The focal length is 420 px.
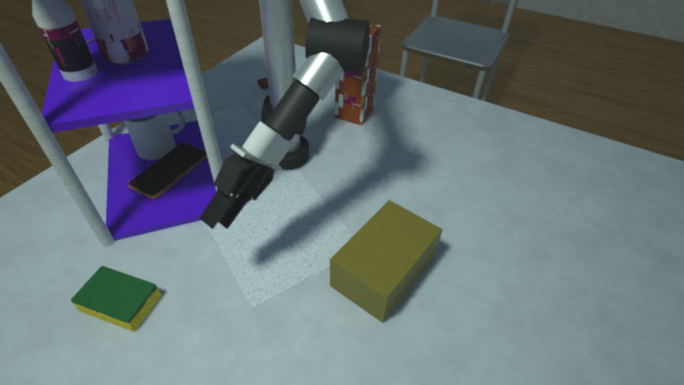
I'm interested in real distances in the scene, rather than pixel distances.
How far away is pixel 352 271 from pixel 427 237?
134mm

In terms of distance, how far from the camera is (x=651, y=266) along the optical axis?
0.715 meters

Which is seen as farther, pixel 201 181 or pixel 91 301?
pixel 201 181

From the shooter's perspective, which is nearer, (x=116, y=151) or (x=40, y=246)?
(x=40, y=246)

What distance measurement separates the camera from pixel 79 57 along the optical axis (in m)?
0.610

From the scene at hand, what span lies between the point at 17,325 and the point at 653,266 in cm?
100.9

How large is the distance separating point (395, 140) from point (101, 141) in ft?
2.101

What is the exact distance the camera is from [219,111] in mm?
1004

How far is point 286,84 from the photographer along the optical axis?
742mm

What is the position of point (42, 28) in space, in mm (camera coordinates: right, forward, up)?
(-408, 573, 223)

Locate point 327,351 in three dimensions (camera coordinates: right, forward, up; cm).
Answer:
(-2.1, 59.8, -22.6)

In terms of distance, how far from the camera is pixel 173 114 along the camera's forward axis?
0.990 metres

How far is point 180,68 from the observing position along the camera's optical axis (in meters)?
0.663

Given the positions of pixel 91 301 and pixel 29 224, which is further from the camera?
pixel 29 224

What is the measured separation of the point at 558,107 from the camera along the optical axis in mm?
2504

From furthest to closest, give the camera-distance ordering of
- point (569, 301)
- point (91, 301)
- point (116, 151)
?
point (116, 151) > point (569, 301) > point (91, 301)

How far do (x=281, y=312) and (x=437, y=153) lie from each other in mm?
484

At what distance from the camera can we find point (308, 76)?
53.5 centimetres

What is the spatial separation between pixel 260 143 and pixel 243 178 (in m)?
0.053

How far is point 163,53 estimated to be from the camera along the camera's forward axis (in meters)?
0.694

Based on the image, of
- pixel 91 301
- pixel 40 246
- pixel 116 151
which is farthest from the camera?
pixel 116 151

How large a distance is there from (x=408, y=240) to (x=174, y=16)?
440mm

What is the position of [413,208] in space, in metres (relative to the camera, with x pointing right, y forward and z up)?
(0.135, 0.798, -0.030)
